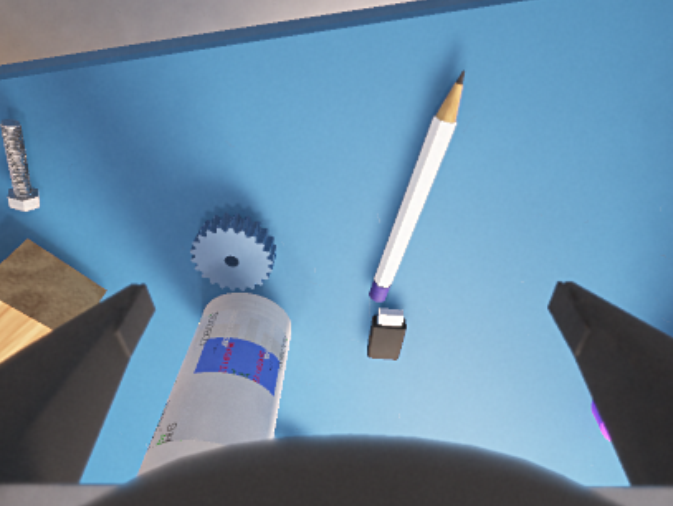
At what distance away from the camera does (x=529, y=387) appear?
0.311 meters

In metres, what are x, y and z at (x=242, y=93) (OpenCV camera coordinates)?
(-0.042, -0.071, 0.182)

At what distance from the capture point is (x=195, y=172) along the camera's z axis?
209mm

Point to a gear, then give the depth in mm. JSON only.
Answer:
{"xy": [238, 243], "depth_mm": 218}

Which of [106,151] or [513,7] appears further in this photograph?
[106,151]

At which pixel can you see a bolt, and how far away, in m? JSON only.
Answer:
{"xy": [19, 167], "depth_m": 0.202}

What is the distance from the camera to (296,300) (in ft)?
0.864

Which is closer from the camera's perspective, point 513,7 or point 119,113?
point 513,7

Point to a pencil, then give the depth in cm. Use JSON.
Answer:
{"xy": [417, 190], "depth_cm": 19.8}

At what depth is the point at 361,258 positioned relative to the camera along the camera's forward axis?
0.785ft

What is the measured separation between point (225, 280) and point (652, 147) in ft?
0.740

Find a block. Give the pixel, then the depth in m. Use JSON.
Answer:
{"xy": [2, 319], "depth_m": 0.225}

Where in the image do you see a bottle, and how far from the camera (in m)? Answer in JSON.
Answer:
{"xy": [225, 381], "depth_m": 0.212}

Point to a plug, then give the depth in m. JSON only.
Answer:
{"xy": [386, 334], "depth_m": 0.264}

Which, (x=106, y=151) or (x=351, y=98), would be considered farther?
(x=106, y=151)

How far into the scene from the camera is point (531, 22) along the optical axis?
0.159 metres

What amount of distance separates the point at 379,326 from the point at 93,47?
1.070 m

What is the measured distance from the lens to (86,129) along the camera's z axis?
0.197 meters

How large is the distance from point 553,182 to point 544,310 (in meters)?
0.094

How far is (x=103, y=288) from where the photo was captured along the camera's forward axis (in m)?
0.264

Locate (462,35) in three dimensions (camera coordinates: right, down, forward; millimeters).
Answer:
(51, -88, 163)

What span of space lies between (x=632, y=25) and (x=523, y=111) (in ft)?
0.157

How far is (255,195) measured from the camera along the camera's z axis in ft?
0.707
